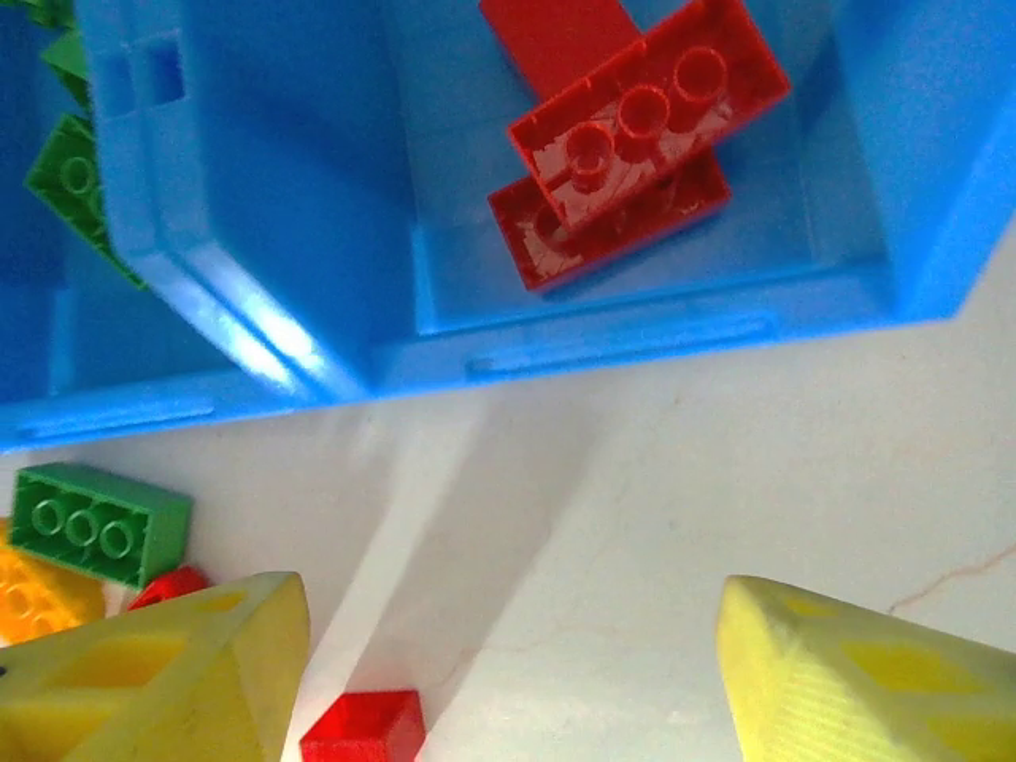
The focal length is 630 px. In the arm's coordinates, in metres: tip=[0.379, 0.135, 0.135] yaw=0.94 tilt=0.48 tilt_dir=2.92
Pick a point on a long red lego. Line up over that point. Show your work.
Long red lego: at (548, 254)
Where the gripper would land: (584, 472)
Offset right in the image ≈ -0.010 m
Offset up in the image ≈ 0.070 m
Image right, in the arm's axes = (cos(yaw), sin(yaw)) = (cos(0.94), sin(0.94)) = (0.590, 0.808)
Image up, in the arm's axes = (-sin(yaw), cos(yaw)) = (-0.808, 0.590)
Move = offset right × image right + offset up × image up = -0.010 × (0.590, 0.808) + 0.070 × (-0.808, 0.590) = (-0.062, 0.033) m
New position = tip + move = (0.379, 0.135) + (-0.062, 0.033) = (0.317, 0.168) m
Distance to move = √((-0.062)² + 0.033²) = 0.070 m
Lined up before moving (within 0.02 m)? 0.070 ≥ 0.02, so no
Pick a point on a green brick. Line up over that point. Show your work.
Green brick: at (103, 524)
Where the gripper would land: (584, 472)
Offset right in the image ≈ -0.180 m
Offset up in the image ≈ -0.025 m
Image right, in the arm's axes = (cos(yaw), sin(yaw)) = (cos(0.94), sin(0.94)) = (0.590, 0.808)
Image up, in the arm's axes = (-sin(yaw), cos(yaw)) = (-0.808, 0.590)
Move = offset right × image right + offset up × image up = -0.180 × (0.590, 0.808) + (-0.025) × (-0.808, 0.590) = (-0.086, -0.160) m
New position = tip + move = (0.379, 0.135) + (-0.086, -0.160) = (0.293, -0.025) m
Distance to move = √((-0.086)² + (-0.160)²) = 0.182 m
Lined up before moving (within 0.02 m)? 0.182 ≥ 0.02, so no
